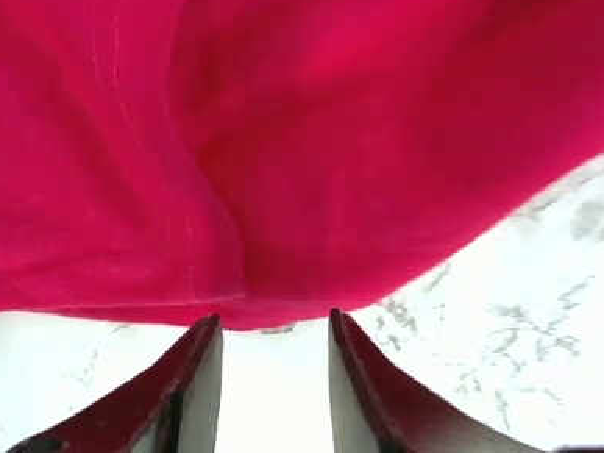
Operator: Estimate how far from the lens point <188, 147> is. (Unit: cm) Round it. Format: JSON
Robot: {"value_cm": 16}
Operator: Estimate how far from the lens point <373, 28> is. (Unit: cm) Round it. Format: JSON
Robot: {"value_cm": 15}
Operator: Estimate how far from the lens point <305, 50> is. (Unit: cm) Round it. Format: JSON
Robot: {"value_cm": 15}
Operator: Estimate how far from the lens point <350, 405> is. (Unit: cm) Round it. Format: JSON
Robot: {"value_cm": 10}
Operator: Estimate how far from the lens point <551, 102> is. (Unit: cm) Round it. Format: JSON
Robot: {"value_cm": 15}
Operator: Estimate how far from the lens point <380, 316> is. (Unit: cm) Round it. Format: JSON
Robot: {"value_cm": 18}
